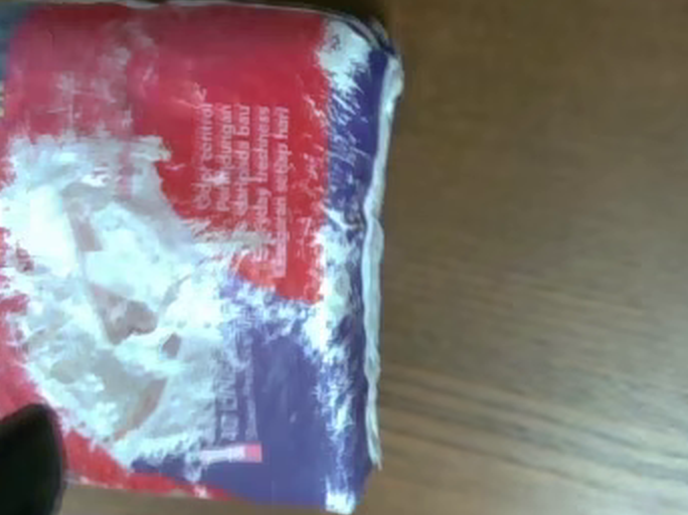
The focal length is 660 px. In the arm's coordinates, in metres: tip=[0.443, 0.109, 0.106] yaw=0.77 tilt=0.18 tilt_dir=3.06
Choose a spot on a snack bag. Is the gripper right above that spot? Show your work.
Snack bag: at (135, 145)
Where the gripper would land: (423, 211)
Gap right in the picture: about -0.061 m
Gap up in the picture: about 0.031 m
Picture right, in the arm's axes = (cos(yaw), sin(yaw)) = (cos(0.77), sin(0.77)) = (0.718, 0.696)
Picture up, in the arm's axes = (-sin(yaw), cos(yaw)) = (-0.696, 0.718)
Move = gap right * picture right + gap up * picture up = -0.061 * (0.718, 0.696) + 0.031 * (-0.696, 0.718) = (-0.065, -0.020) m
New position = tip + move = (0.443, 0.109) + (-0.065, -0.020) = (0.378, 0.089) m
Distance to move = sqrt((-0.065)^2 + (-0.020)^2) = 0.068 m
Lined up (within 0.02 m)? 0.068 >= 0.02, so no
